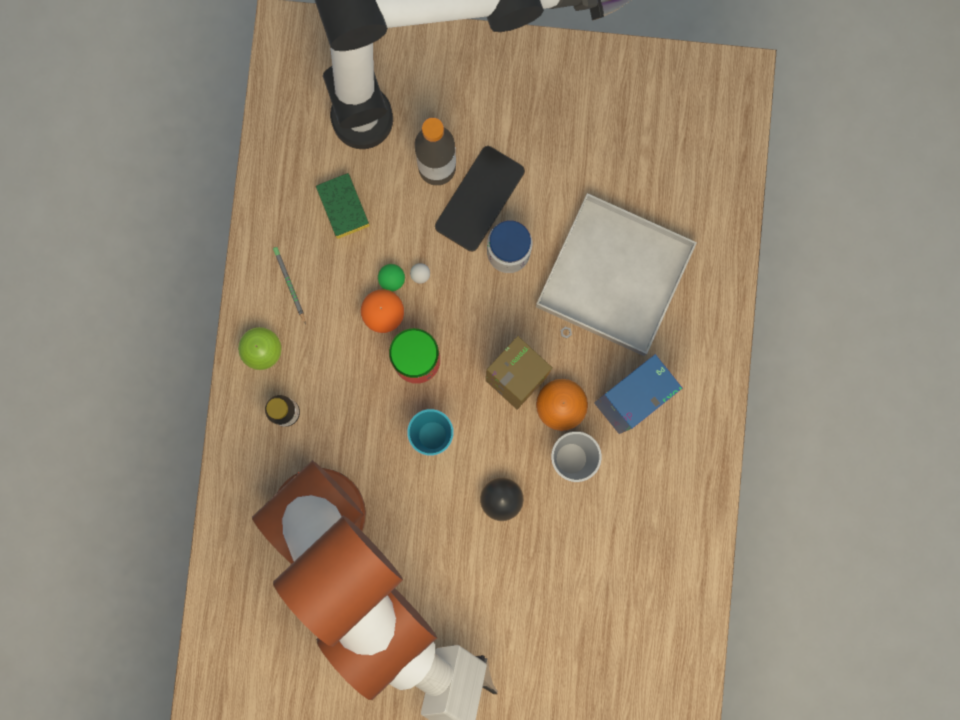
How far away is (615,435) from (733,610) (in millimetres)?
859

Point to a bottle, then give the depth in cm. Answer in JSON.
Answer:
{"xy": [435, 153], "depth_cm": 200.5}

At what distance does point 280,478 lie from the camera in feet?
6.968

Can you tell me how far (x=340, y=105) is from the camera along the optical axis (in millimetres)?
2006

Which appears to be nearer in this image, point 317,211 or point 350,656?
point 350,656

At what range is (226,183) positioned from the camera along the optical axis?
2.911 m

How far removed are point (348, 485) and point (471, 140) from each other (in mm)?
574

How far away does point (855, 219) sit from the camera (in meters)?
2.910

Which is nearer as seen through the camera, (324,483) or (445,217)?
(324,483)

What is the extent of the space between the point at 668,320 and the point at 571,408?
223 millimetres

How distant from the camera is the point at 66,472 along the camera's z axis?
285.0 centimetres

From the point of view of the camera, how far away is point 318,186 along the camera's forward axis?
2.142 metres

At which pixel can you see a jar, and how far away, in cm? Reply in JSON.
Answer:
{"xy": [509, 246], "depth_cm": 206.0}

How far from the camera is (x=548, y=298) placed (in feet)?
7.053

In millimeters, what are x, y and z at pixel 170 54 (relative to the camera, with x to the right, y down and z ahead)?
(-658, -650, 2937)

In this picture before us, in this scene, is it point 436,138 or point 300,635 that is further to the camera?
point 300,635

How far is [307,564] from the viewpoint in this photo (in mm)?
1650

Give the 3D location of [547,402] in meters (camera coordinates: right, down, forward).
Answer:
(0.101, 0.064, 2.070)

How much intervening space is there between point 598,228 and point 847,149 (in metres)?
0.996
